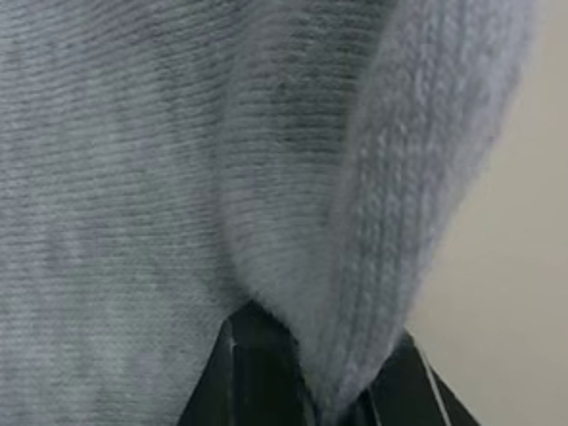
The distance from the camera to the surface at <265, 58> is 80 mm.
Looking at the surface at <340, 350> and the surface at <25, 323>, the camera sits closer to the surface at <340, 350>.
Measured from the camera, the surface at <58, 354> is 91 mm away.
Between the surface at <8, 114> and the surface at <332, 388>, the more distant from the lens is the surface at <8, 114>.
Measured from the camera, the surface at <133, 352> is 90 mm away.
A straight line from the surface at <58, 354> to the surface at <332, 388> would be 41 mm long.
The surface at <340, 350> and the surface at <265, 58> sit about 32 mm from each other.
